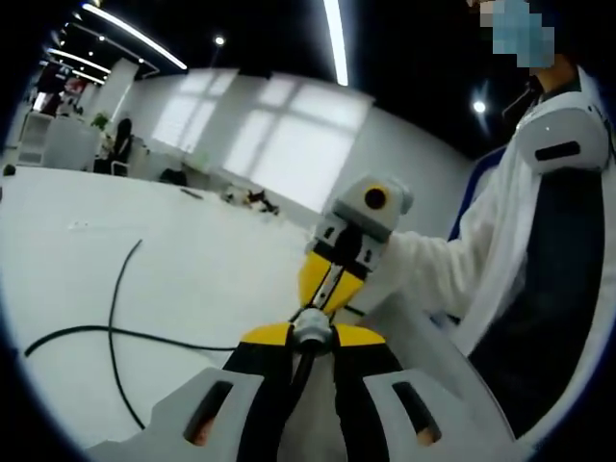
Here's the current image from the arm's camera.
Are the camera and the point at column 457, row 205 separated by more than 3.6 feet? -> Yes.
Give me the range from the camera to the point at column 170, row 321. -> 0.9 feet.
depth of the point at column 195, row 248 relative to the point at column 163, row 371, how much more -> 1.3 feet.
